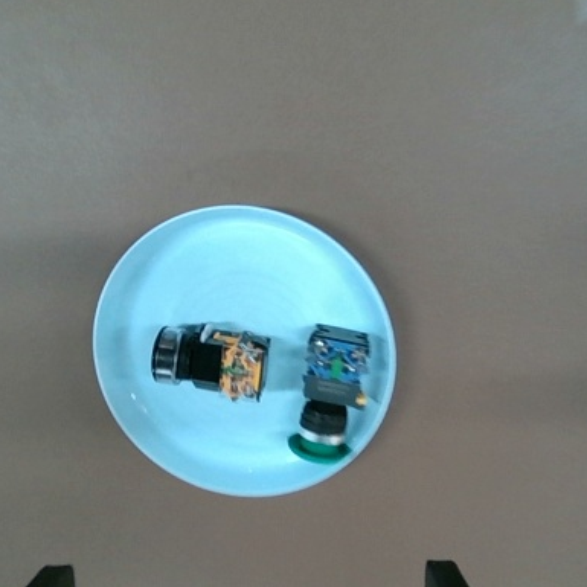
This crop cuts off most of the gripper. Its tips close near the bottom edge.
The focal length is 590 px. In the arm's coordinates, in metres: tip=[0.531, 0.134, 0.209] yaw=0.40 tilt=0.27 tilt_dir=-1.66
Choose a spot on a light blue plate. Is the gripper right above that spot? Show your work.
Light blue plate: at (241, 253)
Going straight down, the gripper lands at: (315, 355)
Gap right in the picture ~ -0.046 m
Gap up in the picture ~ 0.054 m
Picture right, in the arm's axes = (cos(yaw), sin(yaw)) = (cos(0.40), sin(0.40)) = (0.921, 0.389)
Picture up, in the arm's axes = (-sin(yaw), cos(yaw)) = (-0.389, 0.921)
Move = gap right * picture right + gap up * picture up = -0.046 * (0.921, 0.389) + 0.054 * (-0.389, 0.921) = (-0.063, 0.032) m
New position = tip + move = (0.531, 0.134) + (-0.063, 0.032) = (0.468, 0.166) m
Distance to move = sqrt((-0.063)**2 + 0.032**2) = 0.071 m
Lined up (within 0.02 m)? 0.071 >= 0.02, so no
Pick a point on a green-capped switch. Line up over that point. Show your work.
Green-capped switch: at (331, 391)
Going straight down, the gripper lands at: (315, 355)
Gap right in the picture ~ 0.009 m
Gap up in the picture ~ -0.021 m
Picture right, in the arm's axes = (cos(yaw), sin(yaw)) = (cos(0.40), sin(0.40)) = (0.921, 0.389)
Picture up, in the arm's axes = (-sin(yaw), cos(yaw)) = (-0.389, 0.921)
Move = gap right * picture right + gap up * picture up = 0.009 * (0.921, 0.389) + (-0.021) * (-0.389, 0.921) = (0.016, -0.016) m
New position = tip + move = (0.531, 0.134) + (0.016, -0.016) = (0.547, 0.118) m
Distance to move = sqrt(0.016**2 + (-0.016)**2) = 0.023 m
Lined up before moving (within 0.02 m)? 0.023 >= 0.02, so no
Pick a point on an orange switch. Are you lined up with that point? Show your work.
Orange switch: at (209, 362)
Going straight down, the gripper lands at: (315, 355)
Gap right in the picture ~ -0.062 m
Gap up in the picture ~ -0.005 m
Picture right, in the arm's axes = (cos(yaw), sin(yaw)) = (cos(0.40), sin(0.40)) = (0.921, 0.389)
Picture up, in the arm's axes = (-sin(yaw), cos(yaw)) = (-0.389, 0.921)
Move = gap right * picture right + gap up * picture up = -0.062 * (0.921, 0.389) + (-0.005) * (-0.389, 0.921) = (-0.055, -0.029) m
New position = tip + move = (0.531, 0.134) + (-0.055, -0.029) = (0.476, 0.105) m
Distance to move = sqrt((-0.055)**2 + (-0.029)**2) = 0.062 m
Lined up (within 0.02 m)? 0.062 >= 0.02, so no
